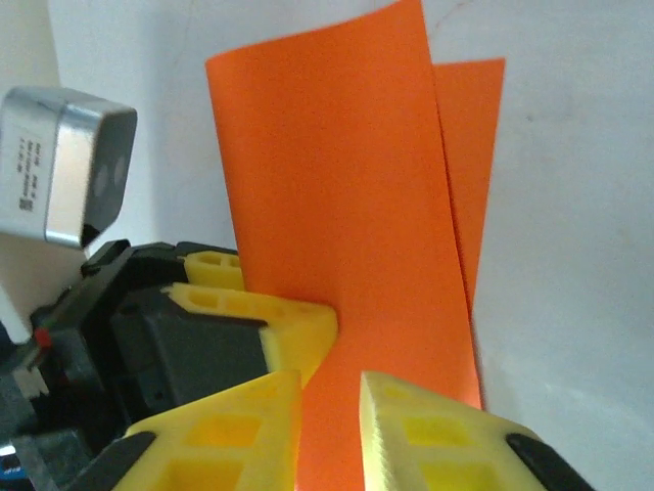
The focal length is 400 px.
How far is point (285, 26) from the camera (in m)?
0.169
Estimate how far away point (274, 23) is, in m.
0.174
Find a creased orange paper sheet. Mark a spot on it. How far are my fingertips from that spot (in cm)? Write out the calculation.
Where the fingertips would meet: pixel (330, 389), depth ≈ 9.4 cm
Creased orange paper sheet: pixel (325, 113), depth ≈ 14.2 cm
Ahead = object depth − fingertip depth = 14.2 − 9.4 = 4.8 cm
Right of the fingertips ≈ -0.1 cm
Down from the fingertips ≈ -8.0 cm
Distance = √(ahead² + right² + down²) = √(4.8² + (-0.1)² + (-8.0)²) = 9.3 cm
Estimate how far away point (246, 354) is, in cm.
13.0
